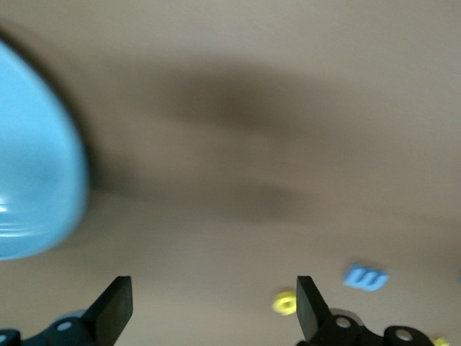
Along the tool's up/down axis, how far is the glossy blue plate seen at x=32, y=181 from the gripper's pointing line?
up 5.3 cm

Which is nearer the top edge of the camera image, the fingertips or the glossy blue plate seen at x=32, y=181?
the glossy blue plate seen at x=32, y=181

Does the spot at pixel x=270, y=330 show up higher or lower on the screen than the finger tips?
lower

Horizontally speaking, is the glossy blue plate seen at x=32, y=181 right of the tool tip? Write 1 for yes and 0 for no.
0

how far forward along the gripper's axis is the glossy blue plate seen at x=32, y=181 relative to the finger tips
approx. 6.3 cm

